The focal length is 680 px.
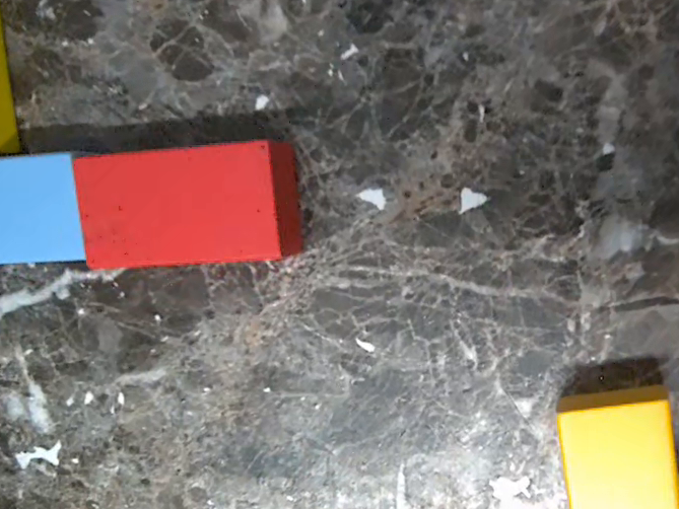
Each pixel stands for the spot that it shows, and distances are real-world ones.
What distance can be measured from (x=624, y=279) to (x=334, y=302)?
0.082 m

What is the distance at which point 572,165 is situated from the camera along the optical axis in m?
0.173

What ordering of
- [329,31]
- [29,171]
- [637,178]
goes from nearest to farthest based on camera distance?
[637,178]
[329,31]
[29,171]

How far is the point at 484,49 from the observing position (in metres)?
0.179

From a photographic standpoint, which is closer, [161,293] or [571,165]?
[571,165]

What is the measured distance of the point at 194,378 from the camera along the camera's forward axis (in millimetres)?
220

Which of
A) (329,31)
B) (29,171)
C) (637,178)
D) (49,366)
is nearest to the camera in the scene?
(637,178)

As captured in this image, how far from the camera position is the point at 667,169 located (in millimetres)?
164

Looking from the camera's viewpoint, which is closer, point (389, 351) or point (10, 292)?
point (389, 351)

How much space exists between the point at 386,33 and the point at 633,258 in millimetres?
86

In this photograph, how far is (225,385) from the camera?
21.7cm

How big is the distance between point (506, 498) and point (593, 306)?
0.190ft

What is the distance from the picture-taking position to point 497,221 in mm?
182

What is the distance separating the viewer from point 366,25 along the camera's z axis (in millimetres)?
191

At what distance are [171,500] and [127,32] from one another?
132 millimetres

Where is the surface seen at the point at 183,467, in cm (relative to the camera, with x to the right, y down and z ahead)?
(-4.7, 6.4, 22.5)

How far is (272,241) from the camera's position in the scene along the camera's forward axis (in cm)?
19.0

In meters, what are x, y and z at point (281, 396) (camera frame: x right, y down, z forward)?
(-0.016, 0.041, 0.210)

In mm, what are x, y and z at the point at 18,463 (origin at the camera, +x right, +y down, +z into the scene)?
(-104, 66, 248)

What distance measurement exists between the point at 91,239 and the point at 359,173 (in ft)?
0.253

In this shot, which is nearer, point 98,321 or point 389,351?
point 389,351

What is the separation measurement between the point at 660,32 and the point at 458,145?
57 mm

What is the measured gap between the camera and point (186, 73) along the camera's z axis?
0.694 ft
